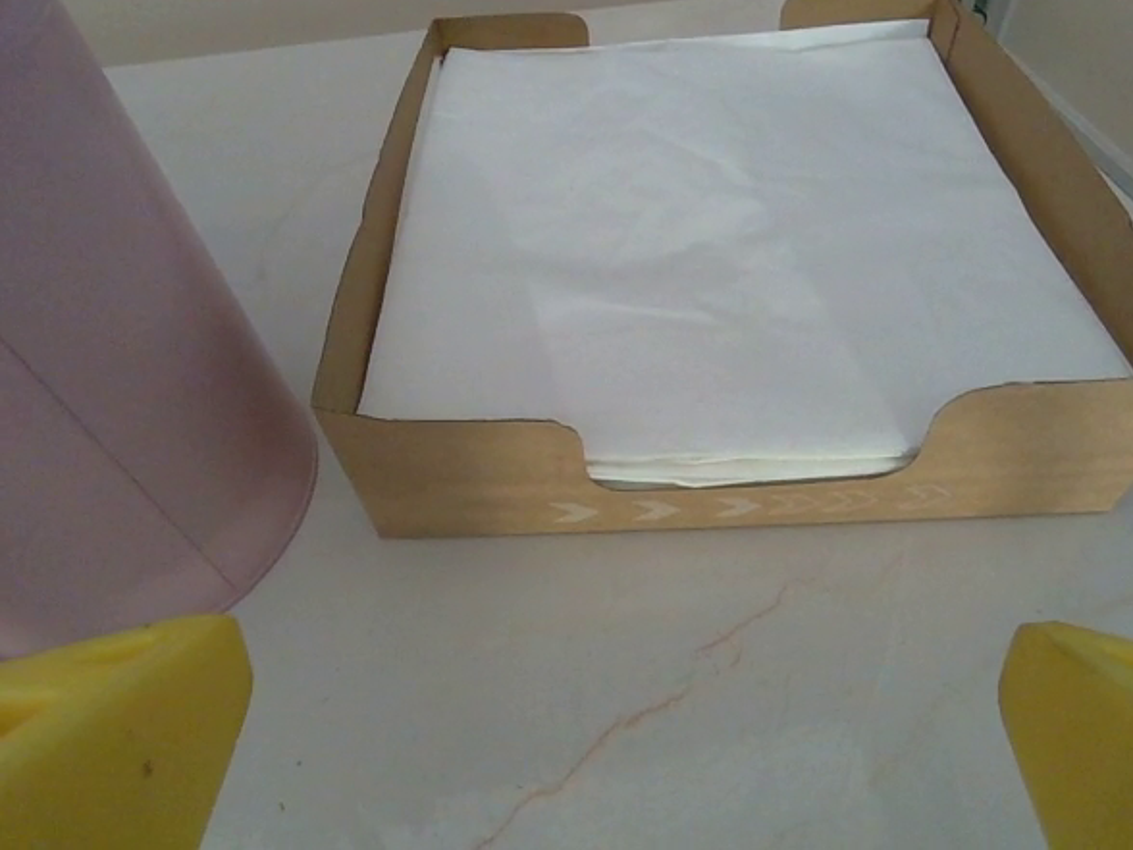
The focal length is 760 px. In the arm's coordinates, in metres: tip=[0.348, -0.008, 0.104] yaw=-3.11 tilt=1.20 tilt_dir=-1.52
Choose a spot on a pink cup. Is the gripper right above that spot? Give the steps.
Pink cup: at (116, 369)
Going straight down, the gripper lands at: (639, 829)
Gap right in the picture ~ -0.102 m
Gap up in the picture ~ 0.063 m
Picture right, in the arm's axes = (cos(yaw), sin(yaw)) = (cos(-3.11), sin(-3.11)) = (-1.000, -0.032)
Picture up, in the arm's axes = (-sin(yaw), cos(yaw)) = (0.032, -1.000)
Move = gap right * picture right + gap up * picture up = -0.102 * (-1.000, -0.032) + 0.063 * (0.032, -1.000) = (0.104, -0.060) m
Target = tip + move = (0.348, -0.008) + (0.104, -0.060) = (0.452, -0.068) m
Length of the move = sqrt(0.104**2 + (-0.060)**2) = 0.120 m
Lined up (within 0.02 m)? 0.120 >= 0.02, so no
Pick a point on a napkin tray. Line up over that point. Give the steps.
Napkin tray: at (465, 475)
Going straight down, the gripper lands at: (639, 829)
Gap right in the picture ~ -0.041 m
Gap up in the picture ~ 0.069 m
Picture right, in the arm's axes = (cos(yaw), sin(yaw)) = (cos(-3.11), sin(-3.11)) = (-1.000, -0.032)
Picture up, in the arm's axes = (-sin(yaw), cos(yaw)) = (0.032, -1.000)
Move = gap right * picture right + gap up * picture up = -0.041 * (-1.000, -0.032) + 0.069 * (0.032, -1.000) = (0.043, -0.068) m
Target = tip + move = (0.348, -0.008) + (0.043, -0.068) = (0.391, -0.076) m
Length of the move = sqrt(0.043**2 + (-0.068)**2) = 0.080 m
Already lined up (within 0.02 m)? 0.080 >= 0.02, so no
